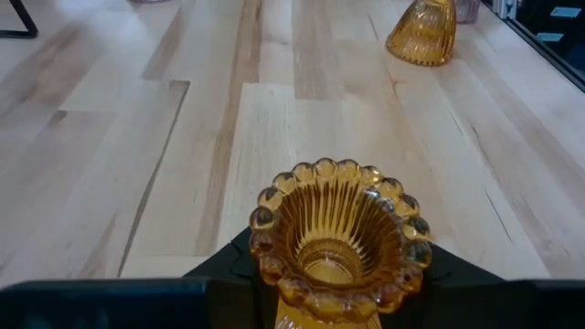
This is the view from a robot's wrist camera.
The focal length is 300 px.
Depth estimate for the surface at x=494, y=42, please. About 33.4 centimetres.
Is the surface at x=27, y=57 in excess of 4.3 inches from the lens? yes
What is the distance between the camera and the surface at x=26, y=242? I'd estimate 14.7 centimetres.
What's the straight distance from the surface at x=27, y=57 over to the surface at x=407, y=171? ~32.9 centimetres
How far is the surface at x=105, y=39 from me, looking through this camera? It's about 28.4 centimetres away.
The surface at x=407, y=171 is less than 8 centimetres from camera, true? no
